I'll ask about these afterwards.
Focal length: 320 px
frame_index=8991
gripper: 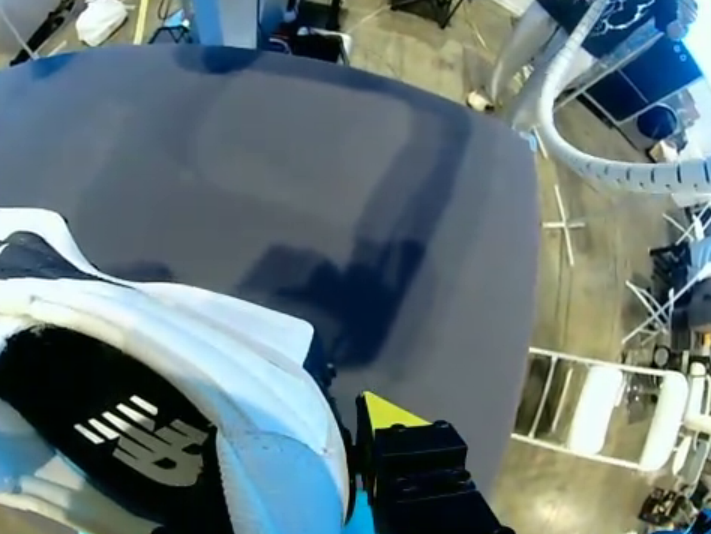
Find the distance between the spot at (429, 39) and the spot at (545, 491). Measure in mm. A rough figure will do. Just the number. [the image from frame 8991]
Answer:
2843
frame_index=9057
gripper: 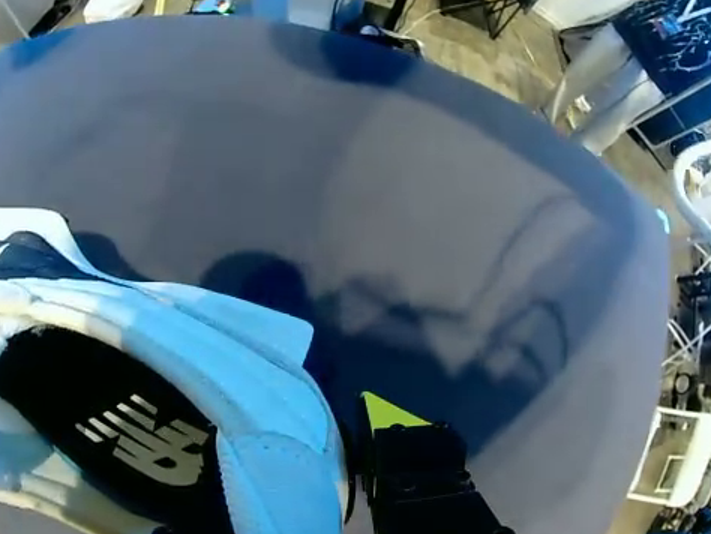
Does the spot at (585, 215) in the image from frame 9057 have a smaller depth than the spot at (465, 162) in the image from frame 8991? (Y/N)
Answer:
Y.
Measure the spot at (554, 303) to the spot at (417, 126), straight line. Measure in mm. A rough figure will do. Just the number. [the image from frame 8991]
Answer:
1434
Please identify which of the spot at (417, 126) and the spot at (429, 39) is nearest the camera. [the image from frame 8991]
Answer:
spot at (417, 126)
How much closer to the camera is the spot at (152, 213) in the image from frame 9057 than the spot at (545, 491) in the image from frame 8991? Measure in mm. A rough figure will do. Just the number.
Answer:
1123
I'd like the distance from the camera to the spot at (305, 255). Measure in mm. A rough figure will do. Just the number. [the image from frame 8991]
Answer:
399
